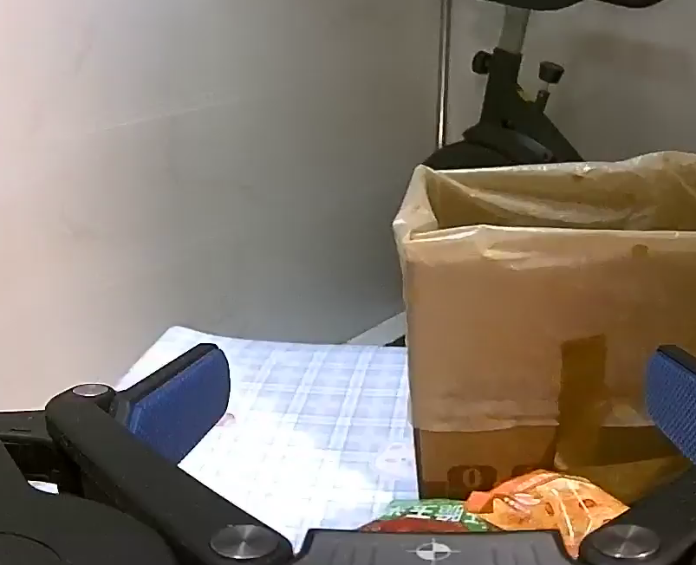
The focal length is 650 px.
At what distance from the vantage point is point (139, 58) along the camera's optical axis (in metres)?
1.132

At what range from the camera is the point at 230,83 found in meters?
1.288

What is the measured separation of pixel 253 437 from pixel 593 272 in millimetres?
358

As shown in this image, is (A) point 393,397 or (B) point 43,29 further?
(B) point 43,29

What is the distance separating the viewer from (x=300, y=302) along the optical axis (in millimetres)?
1568

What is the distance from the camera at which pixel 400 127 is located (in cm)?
164.6

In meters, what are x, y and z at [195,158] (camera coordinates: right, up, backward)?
(-0.315, 0.245, -1.277)

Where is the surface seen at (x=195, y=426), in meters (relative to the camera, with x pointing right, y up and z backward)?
(-0.031, -0.030, -0.127)

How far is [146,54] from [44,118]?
0.237 m

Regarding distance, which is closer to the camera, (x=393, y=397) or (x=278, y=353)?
(x=393, y=397)

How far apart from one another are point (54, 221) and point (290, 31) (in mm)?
660

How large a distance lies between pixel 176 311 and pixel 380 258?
1.948ft

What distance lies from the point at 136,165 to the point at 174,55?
0.224 m

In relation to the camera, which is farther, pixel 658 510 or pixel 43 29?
pixel 43 29

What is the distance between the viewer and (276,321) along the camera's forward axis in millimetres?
1537

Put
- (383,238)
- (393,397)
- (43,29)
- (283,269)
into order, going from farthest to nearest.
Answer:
(383,238), (283,269), (43,29), (393,397)

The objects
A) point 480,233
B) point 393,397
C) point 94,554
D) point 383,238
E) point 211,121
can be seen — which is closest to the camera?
point 94,554

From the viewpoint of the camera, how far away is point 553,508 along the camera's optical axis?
35.8 cm

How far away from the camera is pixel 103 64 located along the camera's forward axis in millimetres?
1087

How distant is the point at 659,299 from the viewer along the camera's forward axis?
349 mm

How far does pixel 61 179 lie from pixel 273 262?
1.788 feet

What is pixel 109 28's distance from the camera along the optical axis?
3.517 feet

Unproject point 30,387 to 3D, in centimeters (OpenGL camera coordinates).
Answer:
(-61.3, -21.7, -112.8)
